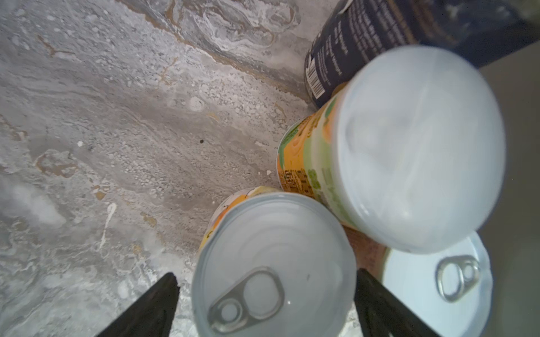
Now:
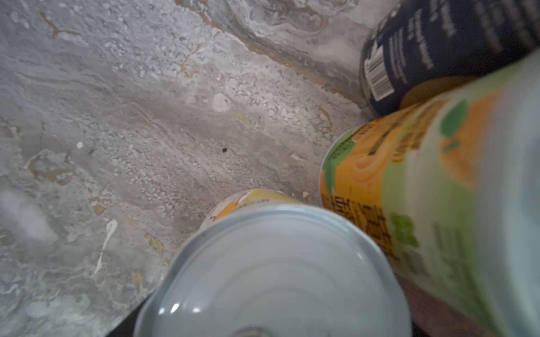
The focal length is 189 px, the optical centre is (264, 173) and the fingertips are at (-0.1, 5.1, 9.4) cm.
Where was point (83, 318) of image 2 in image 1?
[92, 285]
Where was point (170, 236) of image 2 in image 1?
[161, 212]
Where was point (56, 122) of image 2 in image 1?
[58, 126]
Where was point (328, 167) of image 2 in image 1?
[280, 150]
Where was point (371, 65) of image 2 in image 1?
[309, 72]
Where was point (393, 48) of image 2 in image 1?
[319, 60]
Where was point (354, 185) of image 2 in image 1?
[292, 158]
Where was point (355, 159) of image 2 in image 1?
[293, 140]
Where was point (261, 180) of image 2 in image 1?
[233, 163]
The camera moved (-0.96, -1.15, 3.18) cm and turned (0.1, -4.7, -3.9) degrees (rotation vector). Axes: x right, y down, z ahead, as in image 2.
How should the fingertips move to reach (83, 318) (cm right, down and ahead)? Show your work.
In image 1: (92, 285)
Lens distortion: small
Without the rotation = (92, 285) rotated by (-0.1, 4.7, 3.9) degrees = (112, 267)
Disparity in y = 267 - 318 = -51 px
Pixels from centre = 267 - 173 = 94 px
Depth = (focal length × move down - pixels from centre × move ahead) / disparity = (189 × (-1.15) - 94 × 3.18) / (-51) = (-217.35 - 298.92) / (-51) = -516.27 / (-51) = 10.1 cm
Right of the camera ≈ -9.7 cm
Down from the camera ≈ 7.3 cm
Offset = (right, down, depth) - fingertips = (-9.7, 7.3, 10.1) - (-0.1, 5.1, 9.4) = (-9.6, 2.2, 0.7) cm
Between the fingers? no
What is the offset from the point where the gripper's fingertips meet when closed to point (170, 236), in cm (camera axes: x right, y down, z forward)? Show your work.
In image 1: (161, 212)
Lens distortion: small
Without the rotation = (161, 212) rotated by (-0.1, 4.7, 3.9) degrees = (178, 204)
Disparity in y = 204 - 236 = -32 px
Pixels from centre = 204 - 173 = 31 px
Depth = (focal length × move down - pixels from centre × move ahead) / disparity = (189 × (-1.15) - 31 × 3.18) / (-32) = (-217.35 - 98.58) / (-32) = -315.93 / (-32) = 9.9 cm
Right of the camera ≈ -4.9 cm
Down from the camera ≈ 3.0 cm
Offset = (right, down, depth) - fingertips = (-4.9, 3.0, 9.9) - (-0.1, 5.1, 9.4) = (-4.8, -2.1, 0.5) cm
Between the fingers? maybe
